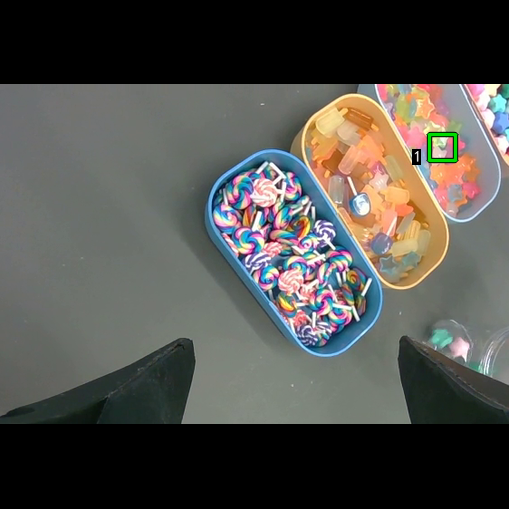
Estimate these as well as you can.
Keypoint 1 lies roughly 35.5 centimeters from the fingertips.
